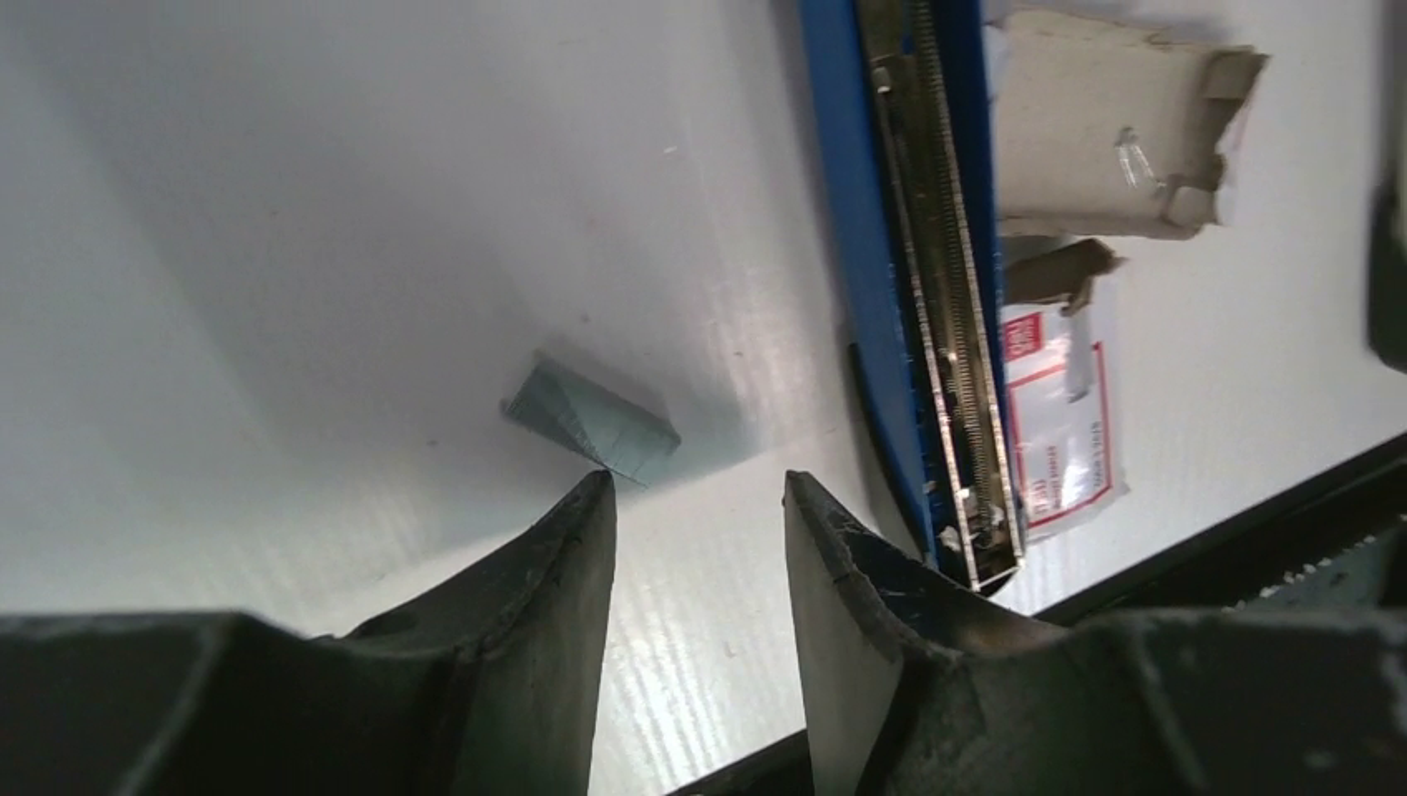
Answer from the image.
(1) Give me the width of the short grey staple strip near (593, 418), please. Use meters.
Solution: 0.015 m
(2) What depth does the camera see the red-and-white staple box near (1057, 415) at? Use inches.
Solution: 6.5 in
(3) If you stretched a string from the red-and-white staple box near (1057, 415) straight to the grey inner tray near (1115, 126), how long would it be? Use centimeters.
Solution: 6.7 cm
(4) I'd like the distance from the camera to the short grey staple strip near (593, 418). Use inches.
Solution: 5.8 in
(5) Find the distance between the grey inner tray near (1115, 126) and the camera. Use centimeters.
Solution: 16.2 cm
